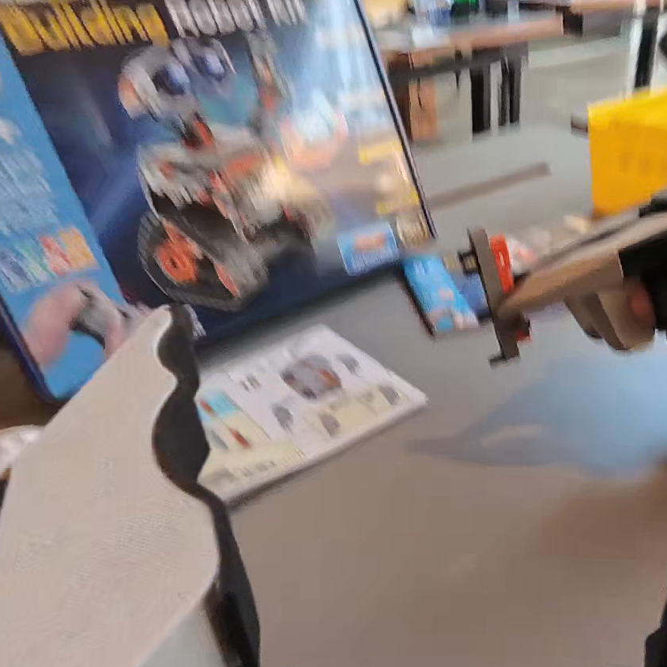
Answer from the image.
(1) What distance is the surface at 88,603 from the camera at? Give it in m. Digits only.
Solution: 0.076
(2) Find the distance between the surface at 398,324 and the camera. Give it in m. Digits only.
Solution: 0.495
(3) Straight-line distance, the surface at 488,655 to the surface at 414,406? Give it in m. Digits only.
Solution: 0.171
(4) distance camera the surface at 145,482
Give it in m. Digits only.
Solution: 0.091
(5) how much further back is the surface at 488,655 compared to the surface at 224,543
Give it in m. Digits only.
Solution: 0.174
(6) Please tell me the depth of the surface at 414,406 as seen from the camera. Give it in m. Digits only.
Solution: 0.400
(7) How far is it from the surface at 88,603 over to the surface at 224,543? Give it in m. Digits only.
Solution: 0.015
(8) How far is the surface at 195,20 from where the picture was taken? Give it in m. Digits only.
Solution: 0.466
